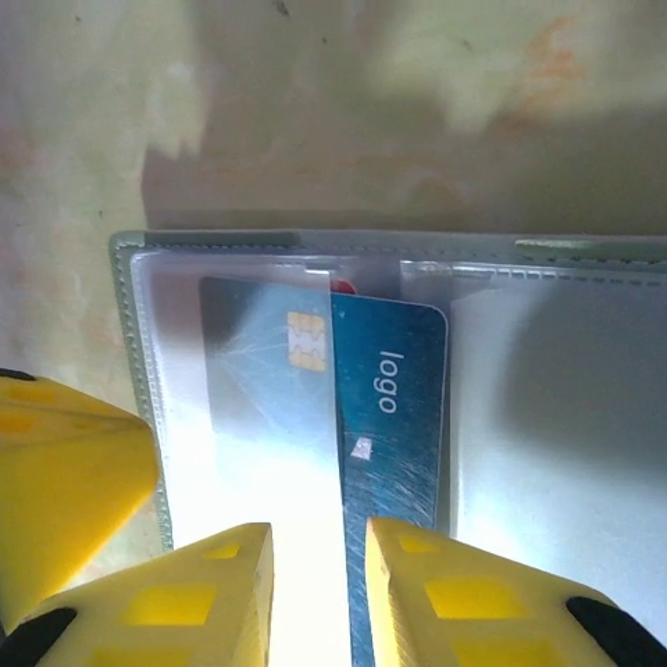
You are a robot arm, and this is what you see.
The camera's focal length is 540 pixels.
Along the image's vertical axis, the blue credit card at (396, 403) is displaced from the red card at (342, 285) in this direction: down.
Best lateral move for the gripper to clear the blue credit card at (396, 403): left.
